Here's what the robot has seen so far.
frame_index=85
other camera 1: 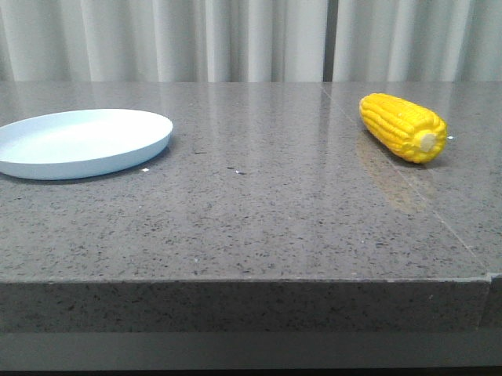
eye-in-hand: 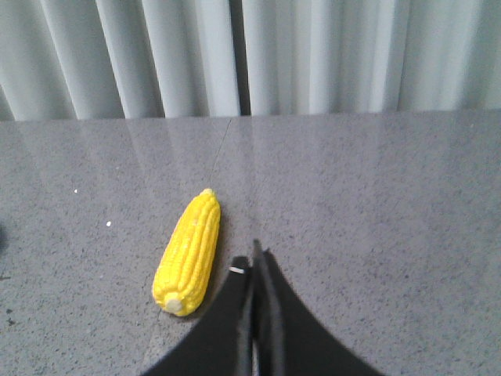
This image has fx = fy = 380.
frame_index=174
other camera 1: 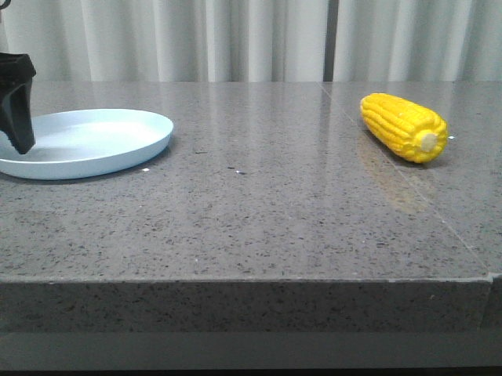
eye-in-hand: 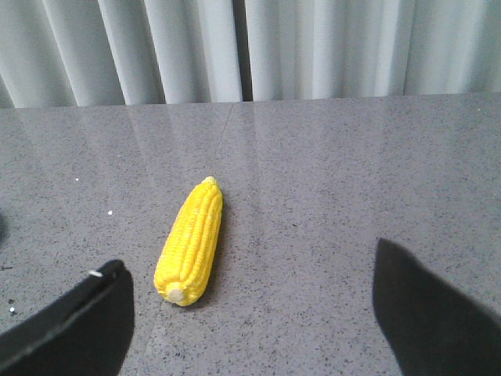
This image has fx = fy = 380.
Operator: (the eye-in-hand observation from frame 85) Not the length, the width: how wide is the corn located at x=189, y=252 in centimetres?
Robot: About 4.9 cm.
